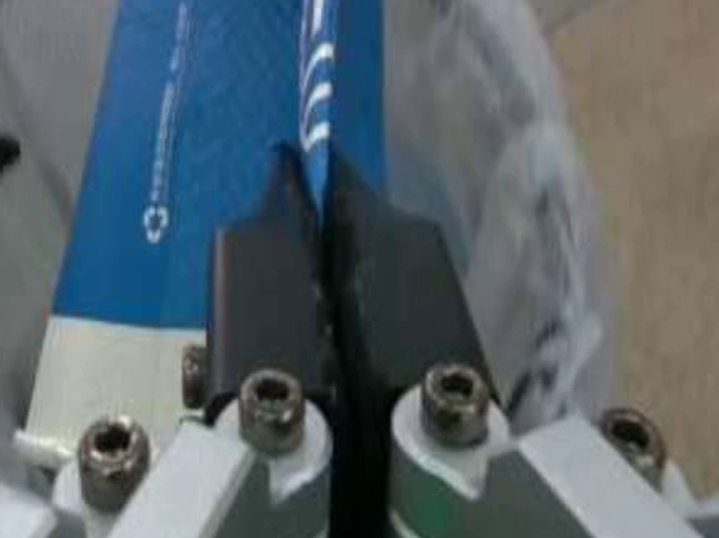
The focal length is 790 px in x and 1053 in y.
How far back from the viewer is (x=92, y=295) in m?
0.155

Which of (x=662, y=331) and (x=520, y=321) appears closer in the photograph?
(x=520, y=321)

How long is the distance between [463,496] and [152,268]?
0.086 meters

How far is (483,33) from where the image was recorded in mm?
242

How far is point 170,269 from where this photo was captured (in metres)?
0.151

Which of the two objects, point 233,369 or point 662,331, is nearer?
point 233,369

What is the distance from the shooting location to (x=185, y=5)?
157mm

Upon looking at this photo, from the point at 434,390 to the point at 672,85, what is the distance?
958 mm

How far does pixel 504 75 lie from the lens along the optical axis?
0.236 meters

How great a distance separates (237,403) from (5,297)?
8.83 inches

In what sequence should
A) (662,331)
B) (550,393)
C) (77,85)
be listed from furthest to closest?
(662,331)
(77,85)
(550,393)

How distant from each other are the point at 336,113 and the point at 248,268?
0.034m

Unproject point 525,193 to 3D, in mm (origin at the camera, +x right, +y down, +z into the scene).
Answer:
(45, -16, 225)

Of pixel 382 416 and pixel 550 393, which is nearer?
pixel 382 416

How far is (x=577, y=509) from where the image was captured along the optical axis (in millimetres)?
72

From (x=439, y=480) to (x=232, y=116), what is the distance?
80 mm

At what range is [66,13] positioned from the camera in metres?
0.275

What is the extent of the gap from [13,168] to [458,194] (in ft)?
0.521

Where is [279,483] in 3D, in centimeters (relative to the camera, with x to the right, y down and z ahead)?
(-0.9, 1.7, 8.4)

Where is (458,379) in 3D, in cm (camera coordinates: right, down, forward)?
(1.1, 0.9, 9.3)

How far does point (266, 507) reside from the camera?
0.082 meters

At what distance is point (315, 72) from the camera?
5.05 inches

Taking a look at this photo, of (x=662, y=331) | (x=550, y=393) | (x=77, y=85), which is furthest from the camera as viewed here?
(x=662, y=331)
